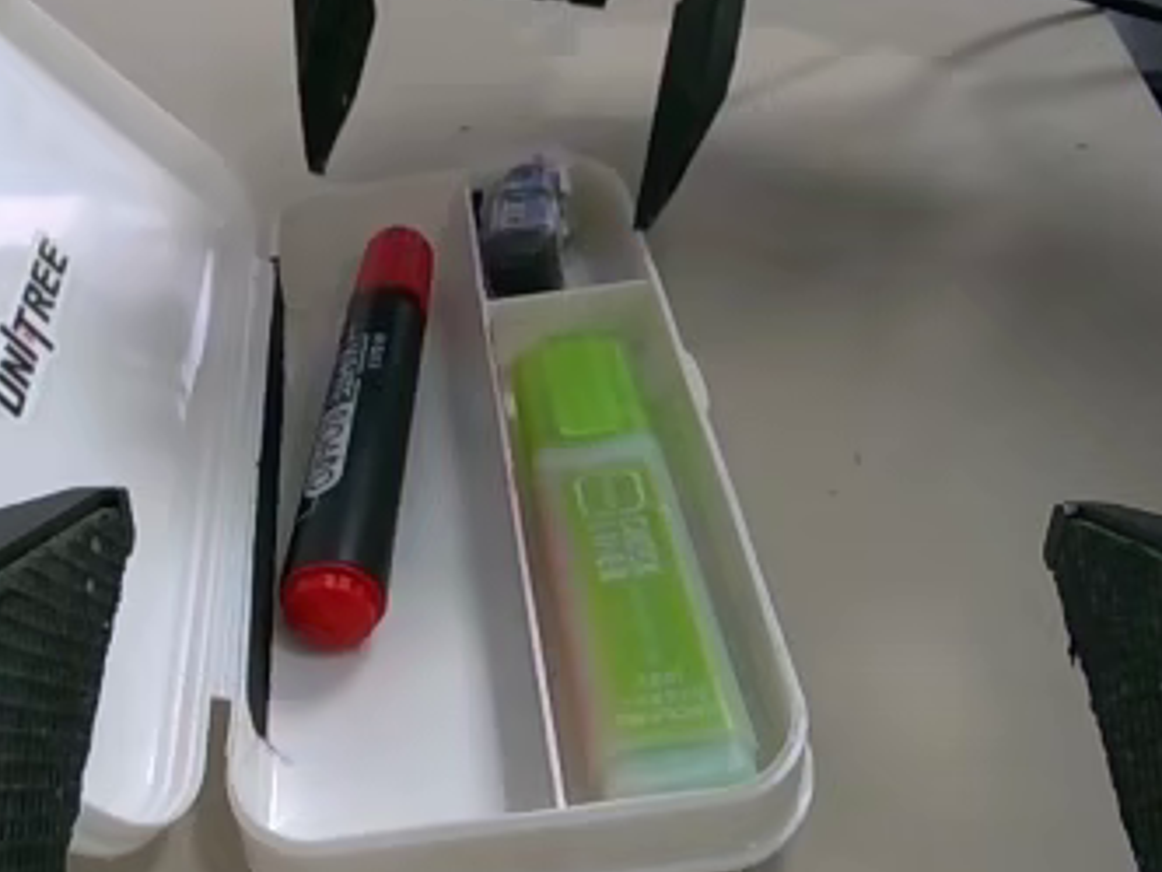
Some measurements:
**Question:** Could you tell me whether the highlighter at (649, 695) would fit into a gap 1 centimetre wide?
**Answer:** No.

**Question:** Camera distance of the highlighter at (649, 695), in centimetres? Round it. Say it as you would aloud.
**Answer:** Twenty-one centimetres.

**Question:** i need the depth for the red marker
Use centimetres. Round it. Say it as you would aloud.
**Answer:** Twenty-four centimetres.

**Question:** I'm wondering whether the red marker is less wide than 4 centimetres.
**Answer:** Yes.

